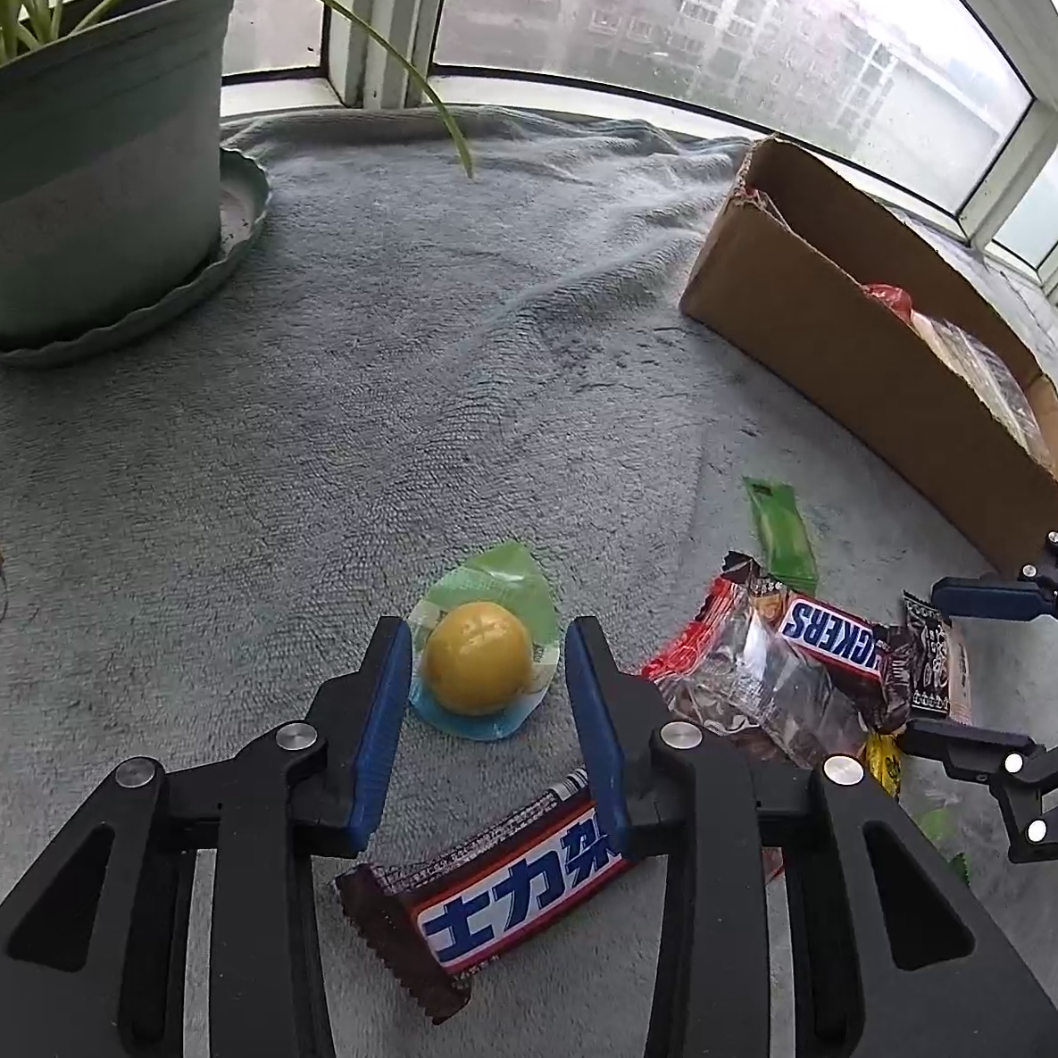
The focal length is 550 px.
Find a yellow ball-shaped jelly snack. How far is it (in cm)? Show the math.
Pixel: (477, 664)
Opposite edges: (436, 701), (518, 619)
Size in pixels = √((518 − 436)² + (701 − 619)²) = 116 px
Physical size ≈ 2.7 cm
Distance = focal length × physical size ÷ size in pixels = 550 × 2.7 ÷ 116 = 12.8 cm
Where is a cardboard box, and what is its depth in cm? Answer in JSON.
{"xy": [774, 286], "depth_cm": 18.4}
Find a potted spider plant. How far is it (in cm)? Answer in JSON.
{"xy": [120, 96], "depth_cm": 9.2}
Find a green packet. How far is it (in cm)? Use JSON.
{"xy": [778, 523], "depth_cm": 17.0}
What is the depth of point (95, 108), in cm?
8.8
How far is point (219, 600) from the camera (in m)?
0.127
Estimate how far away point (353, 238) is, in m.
0.207
